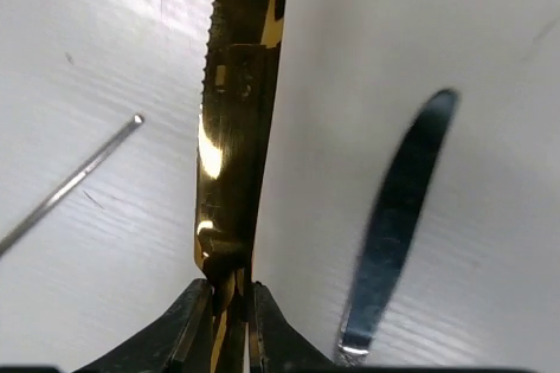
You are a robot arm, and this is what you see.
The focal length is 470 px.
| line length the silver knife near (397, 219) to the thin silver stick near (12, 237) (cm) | 17 |
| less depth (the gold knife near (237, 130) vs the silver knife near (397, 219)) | gold knife |
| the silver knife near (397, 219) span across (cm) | 2 |
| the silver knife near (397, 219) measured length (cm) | 12 |
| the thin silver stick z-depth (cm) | 21 |
